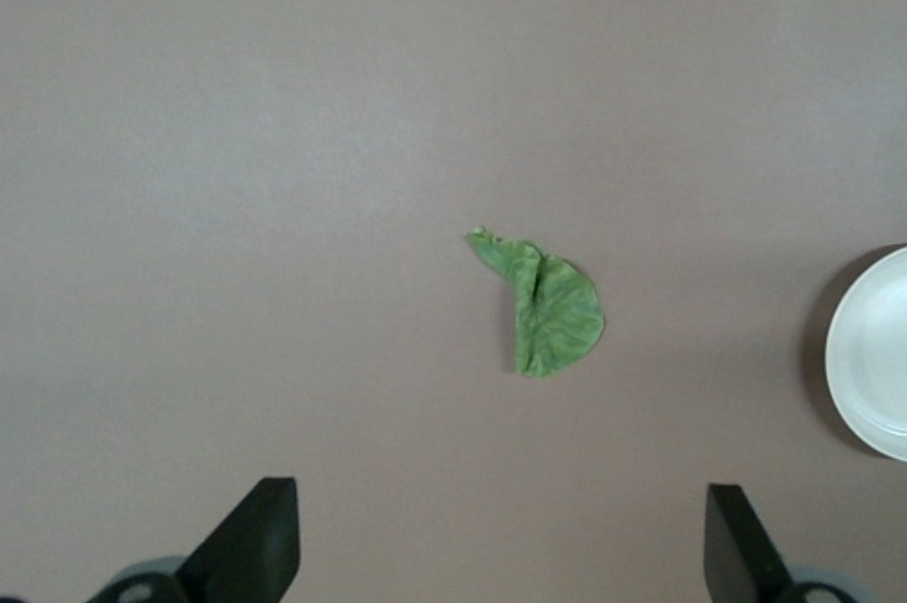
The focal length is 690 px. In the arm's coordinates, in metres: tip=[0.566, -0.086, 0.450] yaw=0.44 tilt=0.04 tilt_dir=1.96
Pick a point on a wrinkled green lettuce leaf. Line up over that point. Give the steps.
Wrinkled green lettuce leaf: at (559, 313)
Where the gripper would land: (535, 303)
Gap right in the picture ≈ 0.021 m
Gap up in the picture ≈ -0.010 m
Picture right, in the arm's axes = (cos(yaw), sin(yaw)) = (cos(0.44), sin(0.44)) = (0.905, 0.426)
Picture up, in the arm's axes = (-sin(yaw), cos(yaw)) = (-0.426, 0.905)
Move = gap right × picture right + gap up × picture up = 0.021 × (0.905, 0.426) + (-0.010) × (-0.426, 0.905) = (0.023, 0.000) m
Goal = tip + move = (0.566, -0.086) + (0.023, 0.000) = (0.589, -0.086) m
Length of the move = √(0.023² + 0.000²) = 0.023 m
Lined up before the move (within 0.02 m)? 0.023 ≥ 0.02, so no
